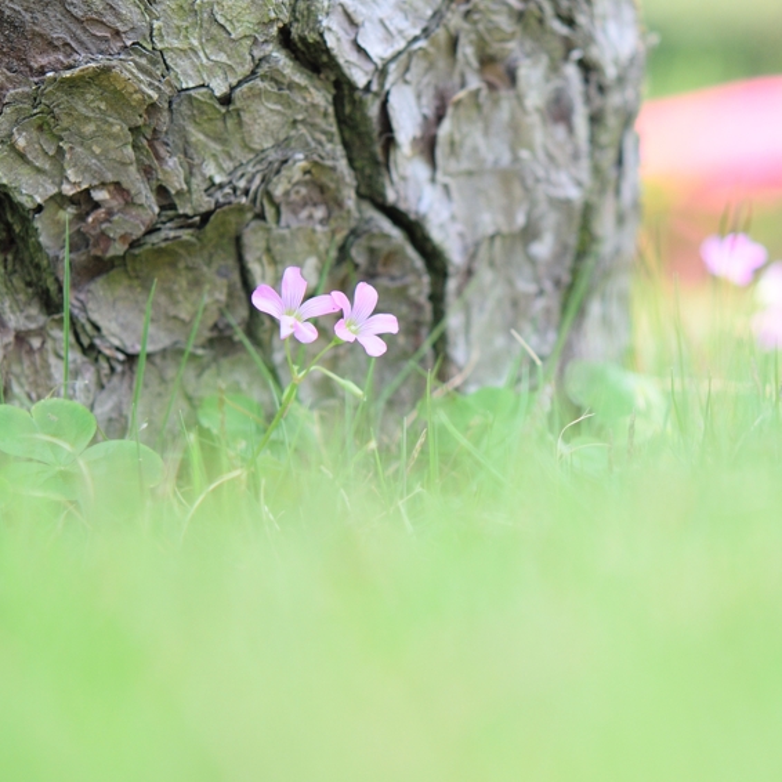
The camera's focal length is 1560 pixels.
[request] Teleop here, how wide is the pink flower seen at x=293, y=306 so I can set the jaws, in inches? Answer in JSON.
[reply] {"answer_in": 0.6}
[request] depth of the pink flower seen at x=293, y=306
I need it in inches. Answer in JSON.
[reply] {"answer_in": 13.6}
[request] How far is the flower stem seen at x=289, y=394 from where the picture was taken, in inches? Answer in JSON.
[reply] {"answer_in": 13.3}
